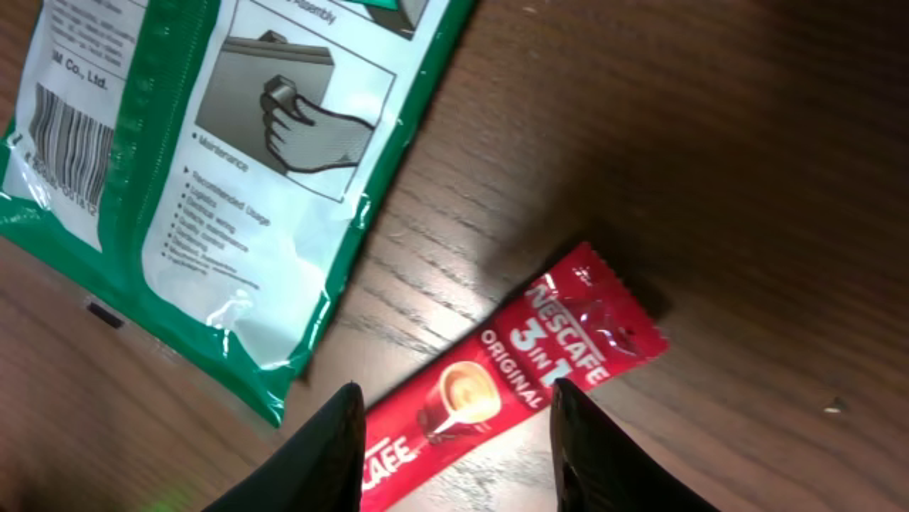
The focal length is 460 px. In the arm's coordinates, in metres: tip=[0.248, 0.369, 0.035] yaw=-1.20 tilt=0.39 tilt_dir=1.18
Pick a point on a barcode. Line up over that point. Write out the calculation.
Barcode: at (74, 140)
Spot straight below the gripper: (484, 363)
Error right in the picture ~ -0.135 m
Error up in the picture ~ 0.061 m
Picture right, in the arm's axes = (cos(yaw), sin(yaw)) = (cos(-1.20), sin(-1.20)) = (0.362, -0.932)
Picture up, in the arm's axes = (-sin(yaw), cos(yaw)) = (0.932, 0.362)
Move = error right * picture right + error up * picture up = -0.135 * (0.362, -0.932) + 0.061 * (0.932, 0.362) = (0.008, 0.148) m
New position = tip + move = (0.248, 0.369) + (0.008, 0.148) = (0.256, 0.517) m
Distance to move = sqrt(0.008**2 + 0.148**2) = 0.148 m
Lined up already (within 0.02 m)? 0.148 >= 0.02, so no
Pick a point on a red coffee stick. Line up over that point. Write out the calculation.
Red coffee stick: at (573, 332)
Spot straight below the gripper: (484, 363)
Error right in the picture ~ 0.023 m
Error up in the picture ~ 0.010 m
Picture right, in the arm's axes = (cos(yaw), sin(yaw)) = (cos(-1.20), sin(-1.20)) = (0.362, -0.932)
Picture up, in the arm's axes = (-sin(yaw), cos(yaw)) = (0.932, 0.362)
Move = error right * picture right + error up * picture up = 0.023 * (0.362, -0.932) + 0.010 * (0.932, 0.362) = (0.018, -0.018) m
New position = tip + move = (0.248, 0.369) + (0.018, -0.018) = (0.266, 0.351) m
Distance to move = sqrt(0.018**2 + (-0.018)**2) = 0.025 m
Lined up already (within 0.02 m)? 0.025 >= 0.02, so no
